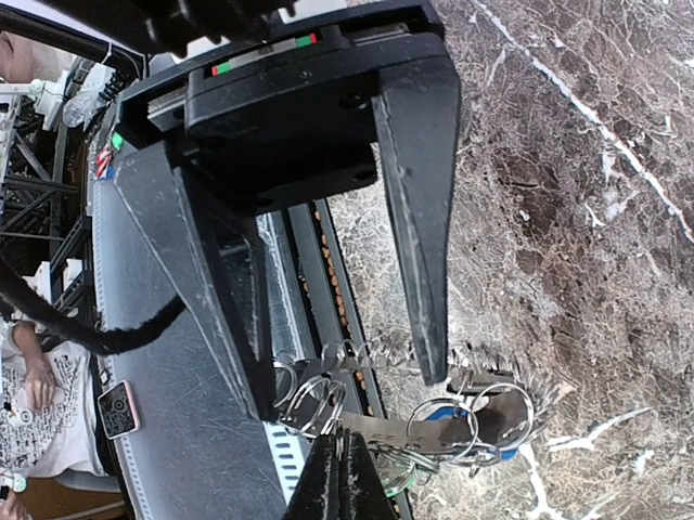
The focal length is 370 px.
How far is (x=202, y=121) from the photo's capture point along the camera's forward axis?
0.086m

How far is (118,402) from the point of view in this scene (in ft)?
1.569

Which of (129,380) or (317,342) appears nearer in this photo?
(317,342)

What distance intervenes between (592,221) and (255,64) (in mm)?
207

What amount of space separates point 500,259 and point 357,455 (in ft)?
0.590

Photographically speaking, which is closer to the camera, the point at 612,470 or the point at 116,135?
the point at 612,470

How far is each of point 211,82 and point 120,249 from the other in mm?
517

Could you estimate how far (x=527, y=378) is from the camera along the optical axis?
0.205m

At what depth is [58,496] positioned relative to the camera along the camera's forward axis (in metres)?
1.388

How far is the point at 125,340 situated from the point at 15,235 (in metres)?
3.367

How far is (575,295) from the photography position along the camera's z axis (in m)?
0.193

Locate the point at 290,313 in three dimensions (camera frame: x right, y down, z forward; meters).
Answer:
(-0.039, 0.044, 0.309)

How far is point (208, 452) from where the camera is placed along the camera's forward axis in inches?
14.25

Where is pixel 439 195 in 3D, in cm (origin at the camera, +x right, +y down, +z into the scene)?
(2.3, -1.5, 8.2)

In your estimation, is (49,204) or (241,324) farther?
(49,204)

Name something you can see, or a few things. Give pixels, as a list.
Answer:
- keyring (504, 410)

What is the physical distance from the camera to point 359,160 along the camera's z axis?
12.5cm

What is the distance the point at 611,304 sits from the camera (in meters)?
0.180
